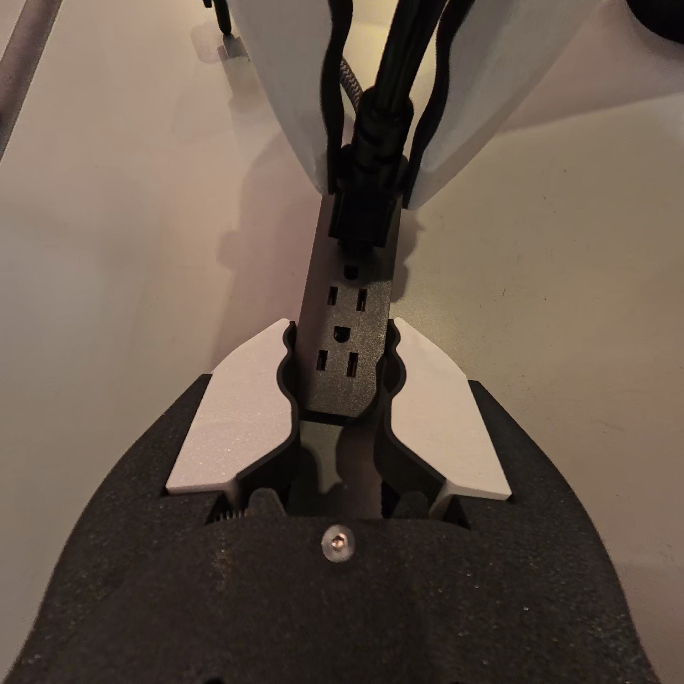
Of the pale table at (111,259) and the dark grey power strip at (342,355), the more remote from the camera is the pale table.
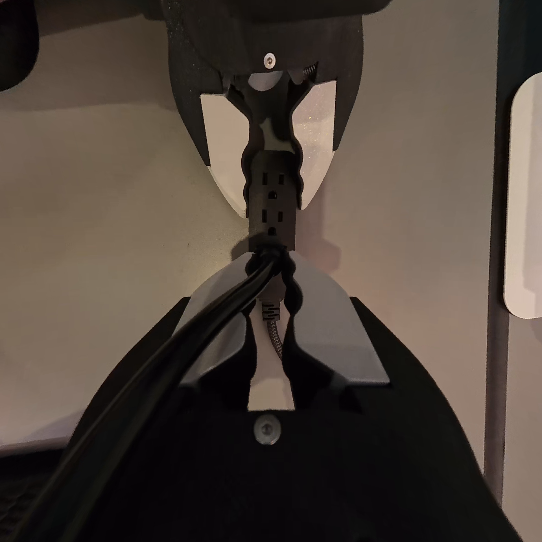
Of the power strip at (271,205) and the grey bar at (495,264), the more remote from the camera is the grey bar.
